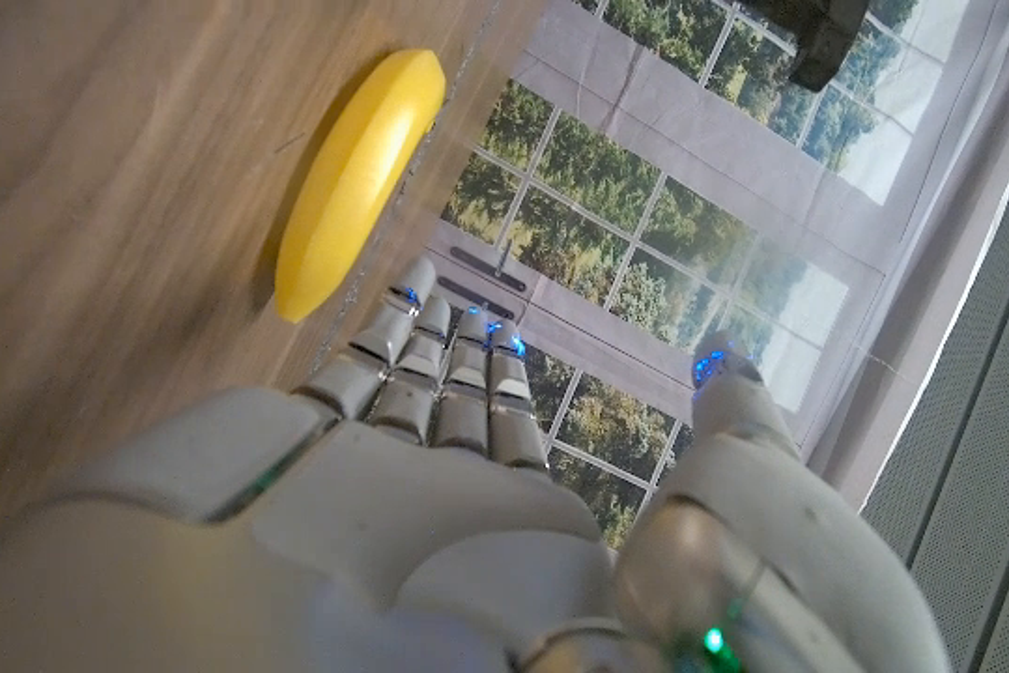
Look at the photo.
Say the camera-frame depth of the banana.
Somewhere near 196 millimeters.
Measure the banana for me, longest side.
About 144 millimeters, I think.
